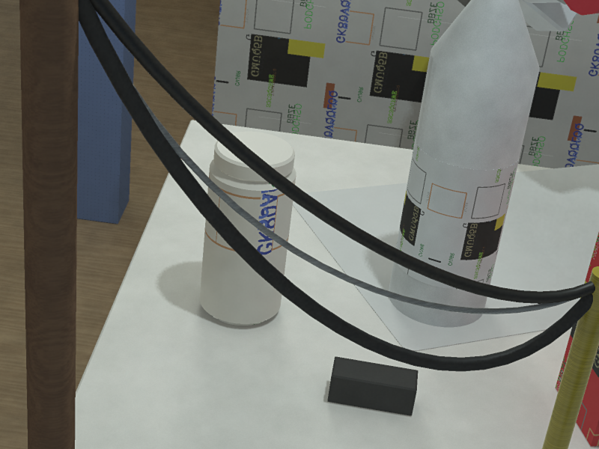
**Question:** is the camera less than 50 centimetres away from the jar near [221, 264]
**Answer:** Nope.

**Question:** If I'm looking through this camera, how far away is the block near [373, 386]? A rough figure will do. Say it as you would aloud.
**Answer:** Eighty-four centimetres.

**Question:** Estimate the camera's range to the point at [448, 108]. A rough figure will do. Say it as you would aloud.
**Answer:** Eighty-seven centimetres.

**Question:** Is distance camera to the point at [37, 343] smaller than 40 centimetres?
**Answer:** Nope.

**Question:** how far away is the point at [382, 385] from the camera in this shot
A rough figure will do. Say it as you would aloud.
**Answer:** Eighty-four centimetres.

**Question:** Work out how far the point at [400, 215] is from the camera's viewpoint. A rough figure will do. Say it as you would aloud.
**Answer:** One hundred thirteen centimetres.

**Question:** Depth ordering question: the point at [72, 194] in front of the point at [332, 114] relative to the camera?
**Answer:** Yep.

